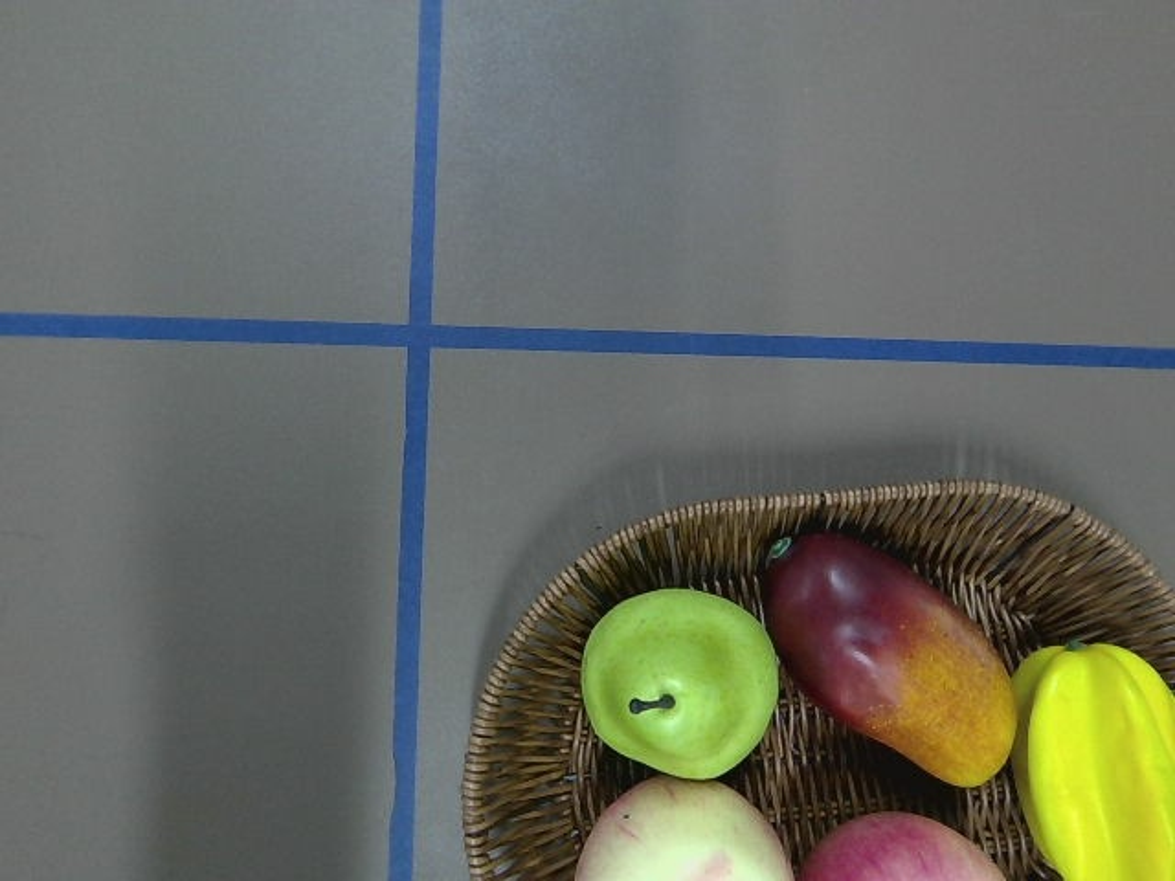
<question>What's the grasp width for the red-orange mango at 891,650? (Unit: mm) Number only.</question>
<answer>61</answer>
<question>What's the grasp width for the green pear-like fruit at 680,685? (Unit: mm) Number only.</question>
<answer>74</answer>
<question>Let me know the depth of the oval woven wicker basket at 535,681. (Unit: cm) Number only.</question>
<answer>34</answer>
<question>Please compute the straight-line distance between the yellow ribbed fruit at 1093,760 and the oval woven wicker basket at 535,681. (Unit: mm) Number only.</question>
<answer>213</answer>
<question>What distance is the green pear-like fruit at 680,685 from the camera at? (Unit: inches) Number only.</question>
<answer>12</answer>
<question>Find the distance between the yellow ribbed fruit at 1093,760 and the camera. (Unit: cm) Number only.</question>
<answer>31</answer>
